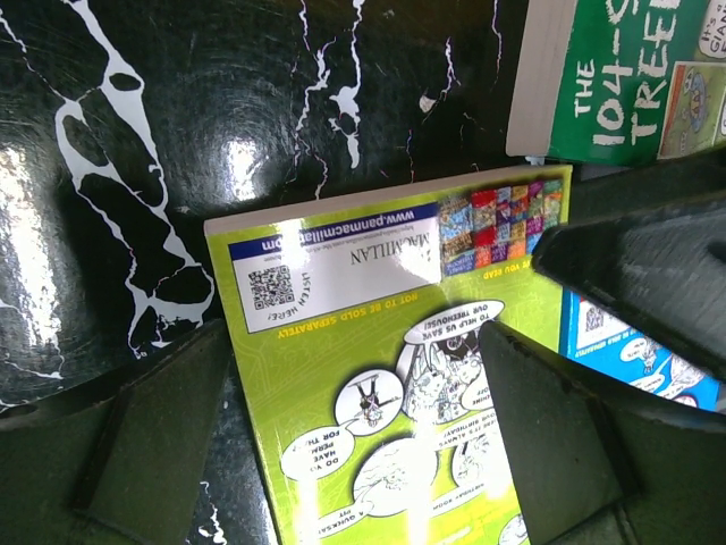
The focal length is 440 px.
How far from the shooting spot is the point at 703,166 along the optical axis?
0.544 feet

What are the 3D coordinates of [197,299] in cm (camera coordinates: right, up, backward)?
(-5.5, -0.7, -14.5)

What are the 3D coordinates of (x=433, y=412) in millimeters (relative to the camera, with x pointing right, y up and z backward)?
(26, -52, -169)

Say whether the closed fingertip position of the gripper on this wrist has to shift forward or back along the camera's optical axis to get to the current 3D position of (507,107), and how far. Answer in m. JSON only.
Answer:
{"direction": "forward", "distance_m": 0.025}

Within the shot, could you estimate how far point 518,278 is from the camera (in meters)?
0.167

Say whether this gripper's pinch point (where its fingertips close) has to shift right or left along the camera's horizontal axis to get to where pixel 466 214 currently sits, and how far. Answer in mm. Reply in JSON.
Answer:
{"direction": "right", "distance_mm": 36}

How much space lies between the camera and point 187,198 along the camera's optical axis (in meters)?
0.135

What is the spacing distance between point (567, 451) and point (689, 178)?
0.137 metres

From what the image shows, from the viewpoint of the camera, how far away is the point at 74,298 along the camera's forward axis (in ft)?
0.427

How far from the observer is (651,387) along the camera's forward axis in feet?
0.769

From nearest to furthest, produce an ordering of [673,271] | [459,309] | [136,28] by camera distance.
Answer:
[673,271] → [136,28] → [459,309]

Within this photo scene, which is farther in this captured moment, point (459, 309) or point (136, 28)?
point (459, 309)

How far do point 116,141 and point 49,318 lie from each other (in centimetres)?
5.6

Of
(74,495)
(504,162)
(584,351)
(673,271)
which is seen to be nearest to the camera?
(74,495)

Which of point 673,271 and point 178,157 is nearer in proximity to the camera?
point 673,271

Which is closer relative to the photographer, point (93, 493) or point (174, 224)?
point (93, 493)

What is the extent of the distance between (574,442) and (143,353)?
12.7 centimetres

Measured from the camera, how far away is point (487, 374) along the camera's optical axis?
0.142 m

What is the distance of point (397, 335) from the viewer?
15.2cm

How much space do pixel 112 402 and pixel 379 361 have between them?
0.289 ft

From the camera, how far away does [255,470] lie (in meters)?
0.173

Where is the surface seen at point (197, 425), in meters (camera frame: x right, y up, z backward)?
(-0.044, -0.039, -0.115)

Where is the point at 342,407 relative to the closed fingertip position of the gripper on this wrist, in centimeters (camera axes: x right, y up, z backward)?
(-0.6, -2.5, -0.2)

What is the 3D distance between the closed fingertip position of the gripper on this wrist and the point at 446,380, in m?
0.042

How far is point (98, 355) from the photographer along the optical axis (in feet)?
0.450

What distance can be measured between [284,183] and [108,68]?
5.7 cm

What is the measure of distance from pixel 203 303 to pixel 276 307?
31mm
